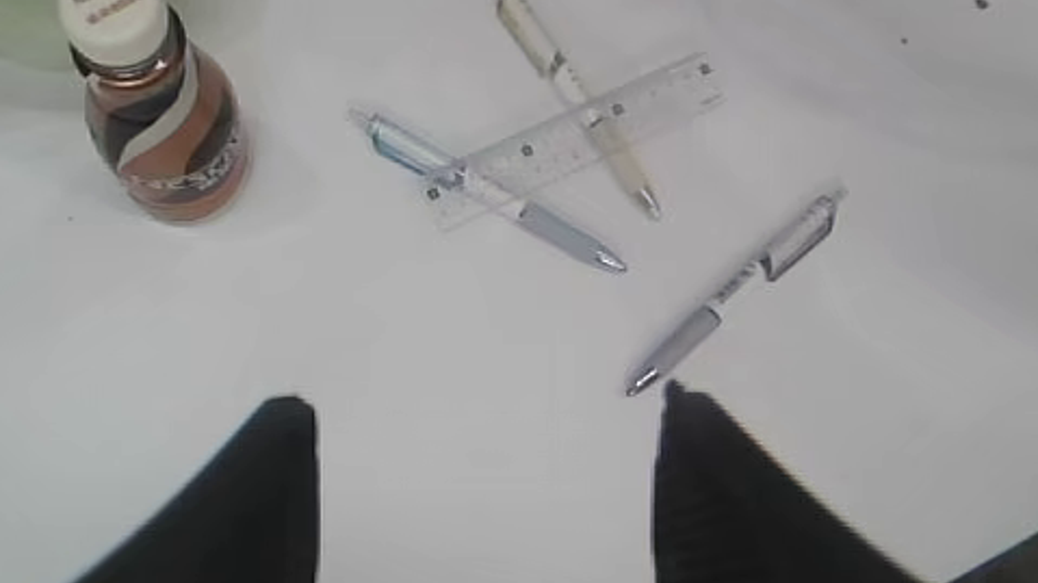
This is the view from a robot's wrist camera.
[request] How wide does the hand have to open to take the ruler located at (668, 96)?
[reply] 0.029m.
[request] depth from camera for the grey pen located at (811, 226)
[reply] 0.508m.
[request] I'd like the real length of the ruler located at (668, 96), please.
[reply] 0.158m.
